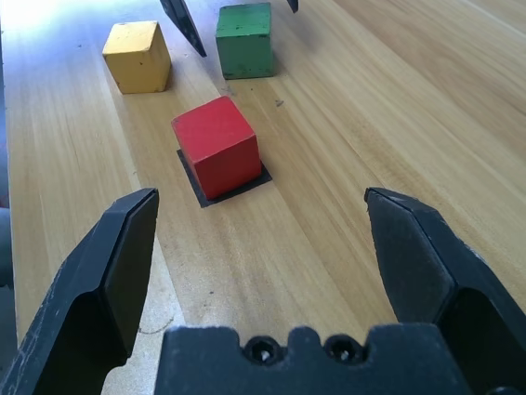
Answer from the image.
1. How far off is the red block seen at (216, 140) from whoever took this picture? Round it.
approx. 8 inches
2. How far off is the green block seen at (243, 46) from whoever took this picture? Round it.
approx. 11 inches
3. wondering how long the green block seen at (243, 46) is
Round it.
approx. 2 inches
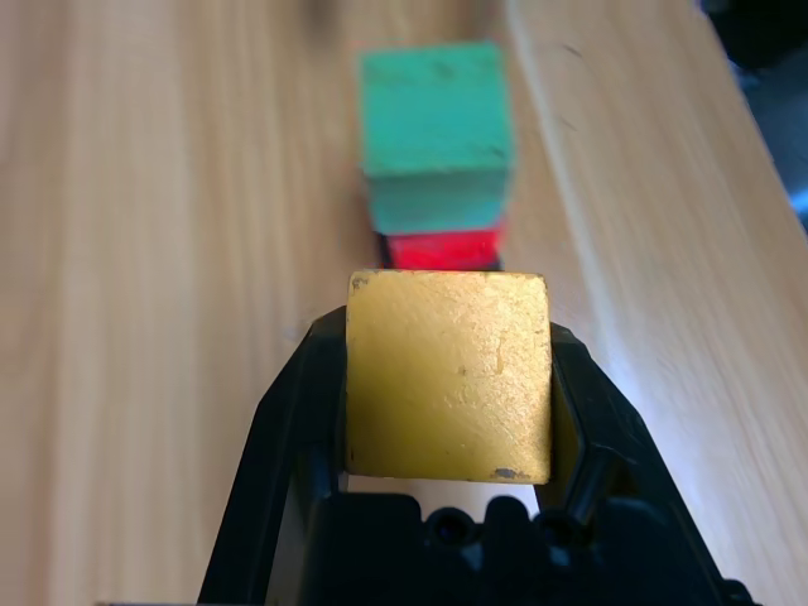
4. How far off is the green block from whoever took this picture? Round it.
approx. 5 inches
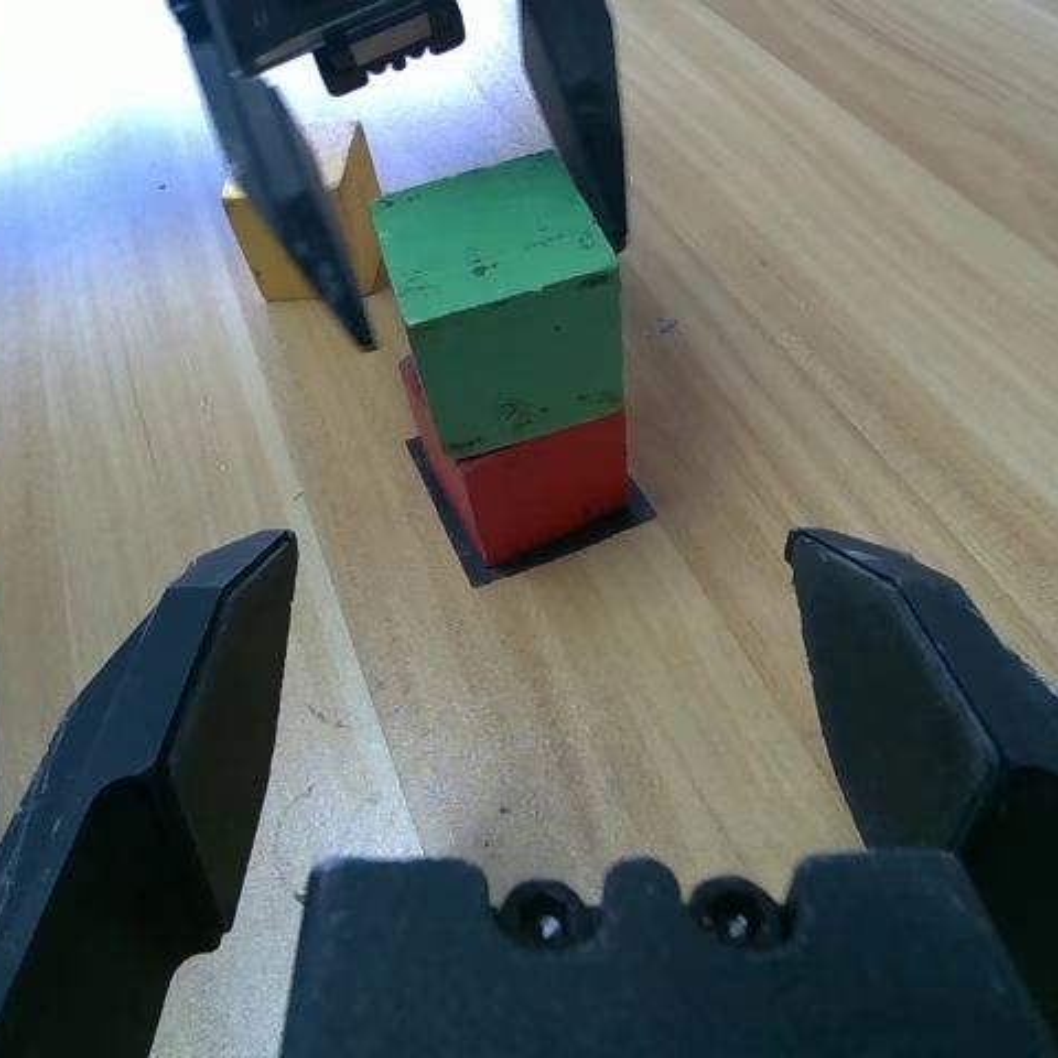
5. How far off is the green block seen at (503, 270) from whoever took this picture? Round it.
approx. 6 inches
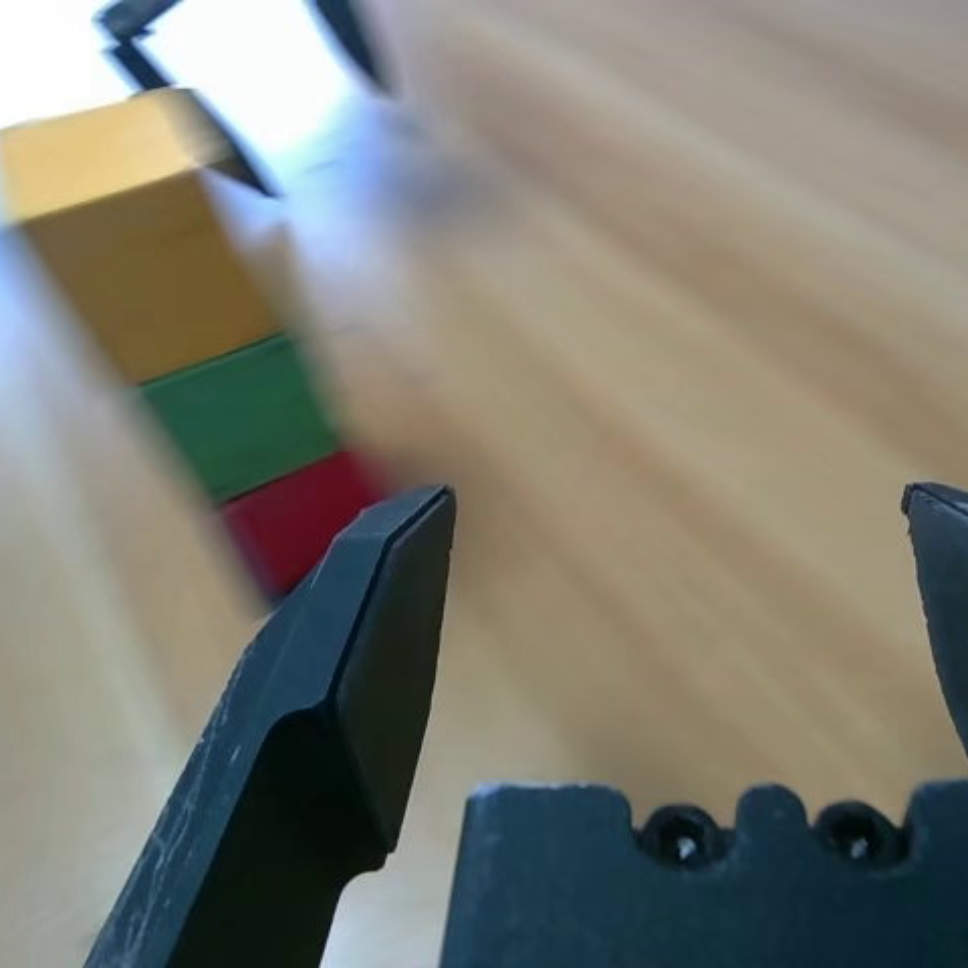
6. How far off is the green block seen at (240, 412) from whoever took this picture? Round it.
approx. 7 inches
